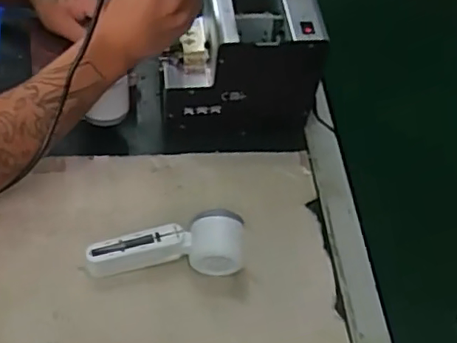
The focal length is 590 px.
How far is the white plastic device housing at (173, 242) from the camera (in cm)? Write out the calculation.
Opposite edges: (87, 249), (244, 248)
Physical size ≈ 16.5 cm
Apparent size = √((244 − 87)² + (249 − 248)²) = 157 px
Depth = focal length × physical size ÷ apparent size = 590 × 16.5 ÷ 157 = 62.0 cm
